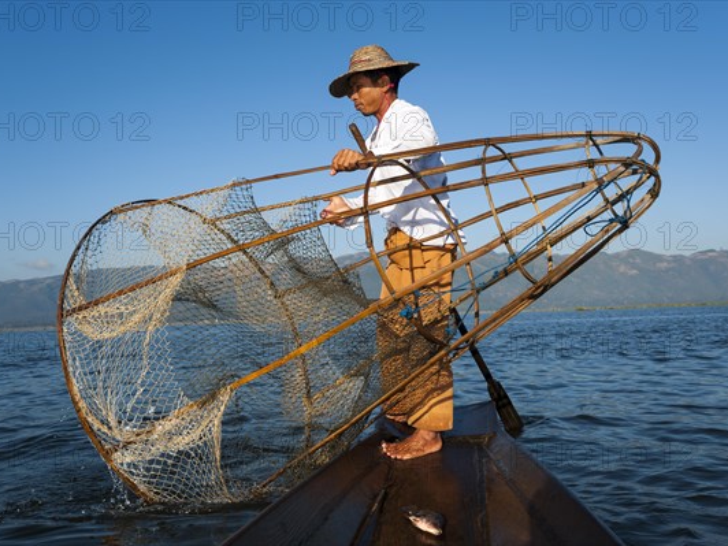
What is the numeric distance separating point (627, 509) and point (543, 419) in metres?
3.17

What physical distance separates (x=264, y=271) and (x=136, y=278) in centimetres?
86

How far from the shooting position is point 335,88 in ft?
13.0

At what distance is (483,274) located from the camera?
379cm

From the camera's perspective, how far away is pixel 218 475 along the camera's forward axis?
3.67 meters

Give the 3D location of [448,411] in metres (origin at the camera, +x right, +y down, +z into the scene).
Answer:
(0.55, 0.90, 3.75)

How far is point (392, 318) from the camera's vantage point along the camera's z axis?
3.69m

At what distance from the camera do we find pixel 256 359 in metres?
3.93

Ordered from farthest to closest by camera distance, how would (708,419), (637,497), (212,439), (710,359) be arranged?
(710,359)
(708,419)
(637,497)
(212,439)

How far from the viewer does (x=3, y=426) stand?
8053 mm

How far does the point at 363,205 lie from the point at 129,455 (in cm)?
213

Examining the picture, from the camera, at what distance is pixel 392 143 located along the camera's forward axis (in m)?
3.57

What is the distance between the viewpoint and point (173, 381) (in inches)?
156

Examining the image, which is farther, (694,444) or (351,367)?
(694,444)

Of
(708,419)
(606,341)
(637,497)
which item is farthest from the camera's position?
(606,341)

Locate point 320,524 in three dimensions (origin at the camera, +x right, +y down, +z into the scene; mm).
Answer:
(-191, 1117, 2559)

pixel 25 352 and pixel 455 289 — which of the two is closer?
pixel 455 289

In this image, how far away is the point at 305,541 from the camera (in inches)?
93.7

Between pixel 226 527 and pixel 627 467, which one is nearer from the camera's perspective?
pixel 226 527

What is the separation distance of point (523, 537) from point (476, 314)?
1.89m

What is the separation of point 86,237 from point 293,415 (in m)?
1.81

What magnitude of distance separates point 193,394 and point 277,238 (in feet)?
3.95

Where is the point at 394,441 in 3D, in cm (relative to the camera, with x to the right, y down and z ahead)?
(21, 117, 400)
